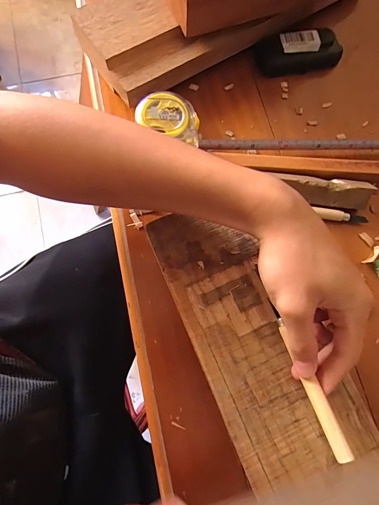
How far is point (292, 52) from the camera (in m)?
0.351
